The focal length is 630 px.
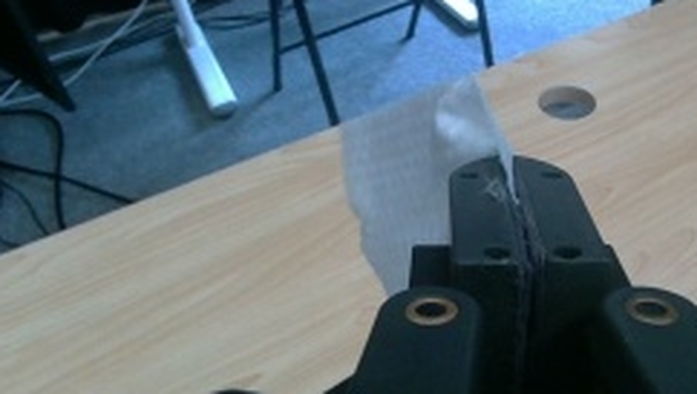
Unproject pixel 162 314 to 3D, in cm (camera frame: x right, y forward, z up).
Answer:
(-11.8, 42.9, -7.6)

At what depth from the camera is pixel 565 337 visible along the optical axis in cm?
7.8

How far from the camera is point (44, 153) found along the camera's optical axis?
1650 millimetres

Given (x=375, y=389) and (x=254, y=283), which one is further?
(x=254, y=283)

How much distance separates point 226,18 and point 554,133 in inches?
65.87

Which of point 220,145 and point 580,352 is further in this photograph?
point 220,145

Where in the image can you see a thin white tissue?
(413, 171)

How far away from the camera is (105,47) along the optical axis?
1.927 metres

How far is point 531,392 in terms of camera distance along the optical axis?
0.267ft

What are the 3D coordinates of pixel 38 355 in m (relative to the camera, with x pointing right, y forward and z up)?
(-0.189, 0.422, -0.098)

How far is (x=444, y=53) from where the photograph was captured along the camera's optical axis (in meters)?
1.683

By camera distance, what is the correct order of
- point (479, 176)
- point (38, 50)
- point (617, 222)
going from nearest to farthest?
point (479, 176)
point (617, 222)
point (38, 50)

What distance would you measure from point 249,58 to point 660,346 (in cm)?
184.2

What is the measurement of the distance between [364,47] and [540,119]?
51.71 inches

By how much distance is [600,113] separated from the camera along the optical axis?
502 millimetres

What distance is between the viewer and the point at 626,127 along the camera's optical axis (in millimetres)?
483

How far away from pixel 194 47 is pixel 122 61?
25.1 cm

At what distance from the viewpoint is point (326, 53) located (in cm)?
177.2
